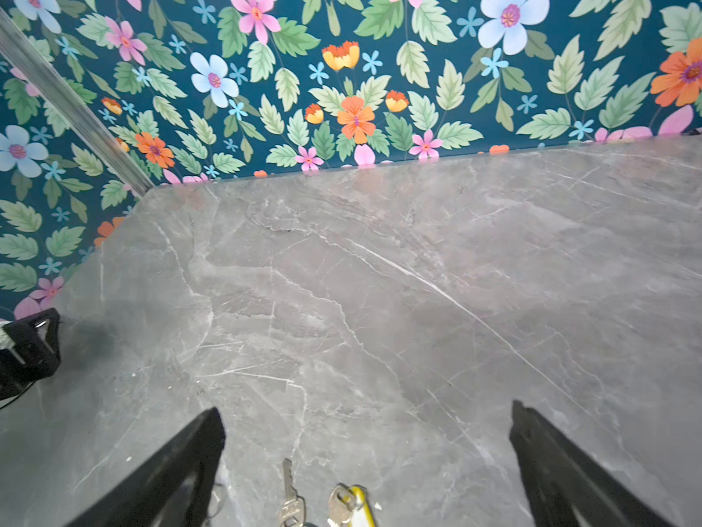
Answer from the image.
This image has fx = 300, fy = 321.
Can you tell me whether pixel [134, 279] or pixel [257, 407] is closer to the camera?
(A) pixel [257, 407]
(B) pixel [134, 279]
A
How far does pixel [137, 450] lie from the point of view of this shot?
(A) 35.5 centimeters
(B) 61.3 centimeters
A
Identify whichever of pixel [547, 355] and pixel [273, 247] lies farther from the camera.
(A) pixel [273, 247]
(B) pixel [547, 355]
A
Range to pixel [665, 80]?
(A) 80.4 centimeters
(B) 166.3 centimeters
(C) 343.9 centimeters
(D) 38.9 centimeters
D
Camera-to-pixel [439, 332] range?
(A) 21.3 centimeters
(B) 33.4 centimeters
B
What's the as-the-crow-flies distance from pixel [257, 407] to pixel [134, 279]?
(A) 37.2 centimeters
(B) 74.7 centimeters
A
